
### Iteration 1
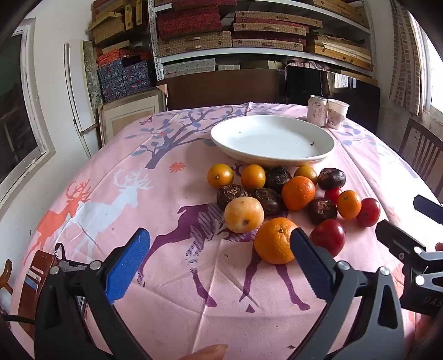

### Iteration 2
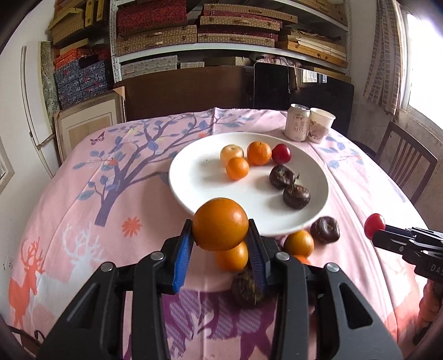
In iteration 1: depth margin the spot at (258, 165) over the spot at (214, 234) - 1.6 inches.
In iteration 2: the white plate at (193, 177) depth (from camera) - 11.1 inches.
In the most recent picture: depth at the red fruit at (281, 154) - 11.6 inches.
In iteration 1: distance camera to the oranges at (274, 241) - 5.4 inches.
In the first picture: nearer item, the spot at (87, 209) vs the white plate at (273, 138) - The spot at (87, 209).
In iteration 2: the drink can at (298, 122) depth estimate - 14.8 inches.
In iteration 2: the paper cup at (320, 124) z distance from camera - 14.3 inches.
